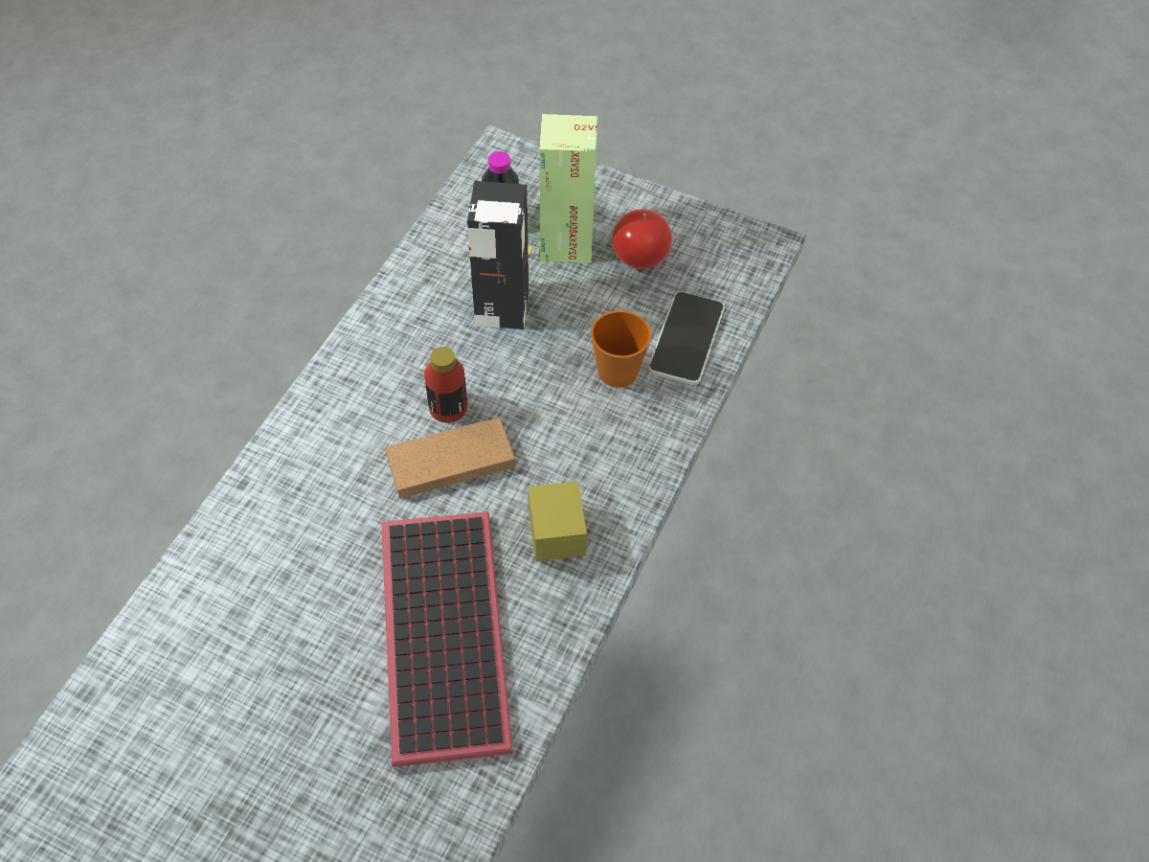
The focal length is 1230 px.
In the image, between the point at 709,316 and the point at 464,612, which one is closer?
the point at 464,612

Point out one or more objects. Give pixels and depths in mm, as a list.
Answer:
- phone [687,338]: 1659 mm
- box [499,254]: 1551 mm

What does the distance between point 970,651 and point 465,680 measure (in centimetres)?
126.2

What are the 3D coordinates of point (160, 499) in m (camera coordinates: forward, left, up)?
(2.439, 0.821, -0.136)

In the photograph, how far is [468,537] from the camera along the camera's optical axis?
1473mm

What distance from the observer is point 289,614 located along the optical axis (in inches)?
56.18

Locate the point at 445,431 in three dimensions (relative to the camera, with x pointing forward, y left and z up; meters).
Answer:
(1.551, 0.162, -0.001)

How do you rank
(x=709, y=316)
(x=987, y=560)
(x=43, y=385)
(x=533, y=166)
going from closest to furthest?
(x=709, y=316), (x=533, y=166), (x=987, y=560), (x=43, y=385)

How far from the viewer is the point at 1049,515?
8.060 feet

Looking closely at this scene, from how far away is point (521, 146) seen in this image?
6.151ft

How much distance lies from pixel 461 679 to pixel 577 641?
142 millimetres

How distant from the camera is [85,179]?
293.3 centimetres

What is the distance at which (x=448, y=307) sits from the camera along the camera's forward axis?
5.550 feet

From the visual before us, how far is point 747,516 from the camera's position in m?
2.442

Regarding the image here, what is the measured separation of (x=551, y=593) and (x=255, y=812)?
405mm

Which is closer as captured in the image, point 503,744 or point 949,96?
point 503,744

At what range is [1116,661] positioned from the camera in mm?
2282

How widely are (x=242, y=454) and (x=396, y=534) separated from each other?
0.789 ft
